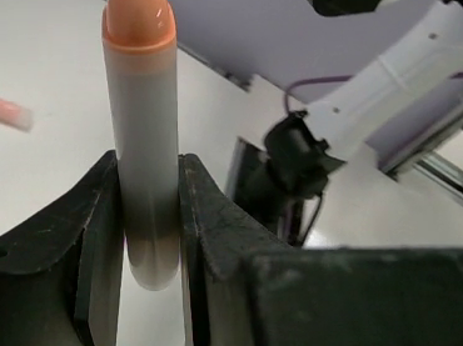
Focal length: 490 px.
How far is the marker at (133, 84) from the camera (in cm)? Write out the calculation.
Actual span ≈ 1.4 cm
Edges: (107, 85), (175, 84)
Apparent span = √((175 - 107)² + (85 - 84)²) = 68 px
Depth = focal length · actual span / apparent span = 490 · 1.4 / 68 = 10.1 cm
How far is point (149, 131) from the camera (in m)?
0.108
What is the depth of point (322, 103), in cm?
55.3
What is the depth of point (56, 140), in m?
0.560
